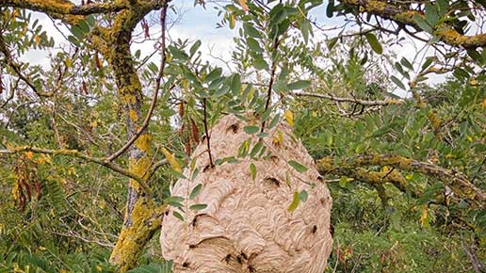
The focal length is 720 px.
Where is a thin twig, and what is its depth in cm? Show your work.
Pixel: (207, 133)
Edges: (202, 98), (211, 167)
Size in the image = sqrt((211 - 202)^2 + (167 - 98)^2) = 70 px
Real size: about 18.1 cm
Depth = focal length * real size / size in the image = 720 * 18.1 / 70 = 186.2 cm
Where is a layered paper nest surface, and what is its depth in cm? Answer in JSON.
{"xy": [251, 217], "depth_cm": 208.5}
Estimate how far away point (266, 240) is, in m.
2.07
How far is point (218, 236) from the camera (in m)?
2.07
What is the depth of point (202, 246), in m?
2.06
